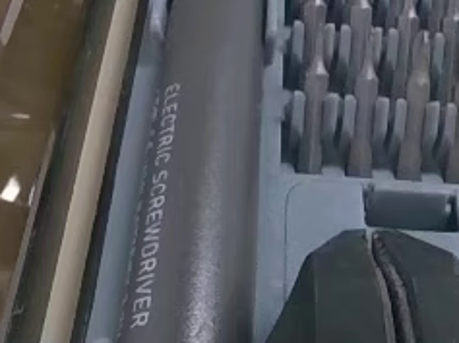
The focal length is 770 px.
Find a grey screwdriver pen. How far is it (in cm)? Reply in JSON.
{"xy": [184, 338], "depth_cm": 8.9}
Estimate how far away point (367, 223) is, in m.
0.116
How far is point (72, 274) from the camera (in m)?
0.109
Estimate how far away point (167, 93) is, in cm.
11.4
